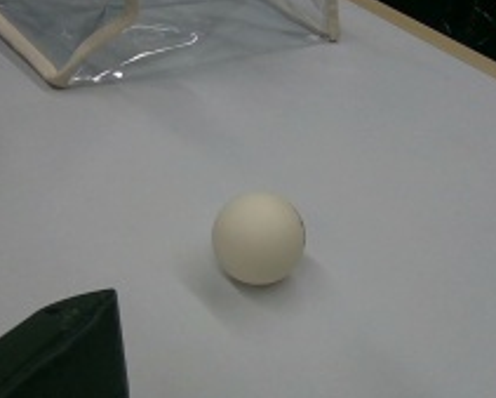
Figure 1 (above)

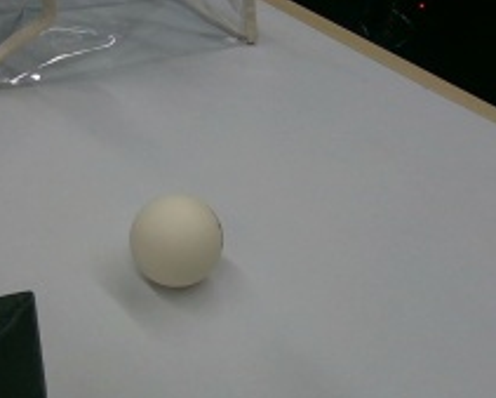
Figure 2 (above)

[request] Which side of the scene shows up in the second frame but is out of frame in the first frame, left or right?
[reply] right
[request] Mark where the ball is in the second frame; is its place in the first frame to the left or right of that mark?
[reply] right
